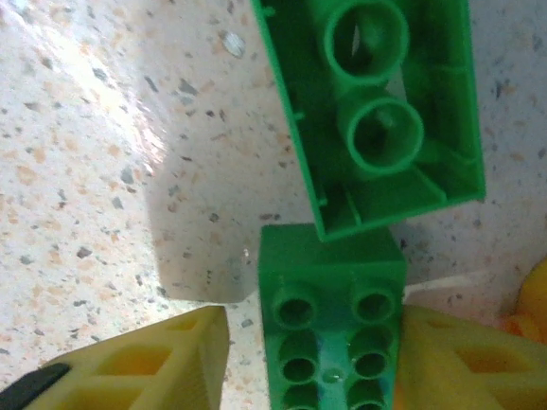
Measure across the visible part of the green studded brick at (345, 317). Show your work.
Physical span: about 3.1 cm
Opposite edges: (262, 317), (400, 317)
Apparent span = 400 - 262 = 138 px
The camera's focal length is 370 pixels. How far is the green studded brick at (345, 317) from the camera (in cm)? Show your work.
Depth = focal length * physical span / apparent span = 370 * 3.1 / 138 = 8.3 cm
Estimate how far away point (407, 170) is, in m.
0.079
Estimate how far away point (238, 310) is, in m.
0.102
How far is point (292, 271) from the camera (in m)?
0.076
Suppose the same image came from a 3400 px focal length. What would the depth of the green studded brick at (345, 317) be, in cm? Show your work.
Depth = focal length * physical span / apparent span = 3400 * 3.1 / 138 = 76.4 cm
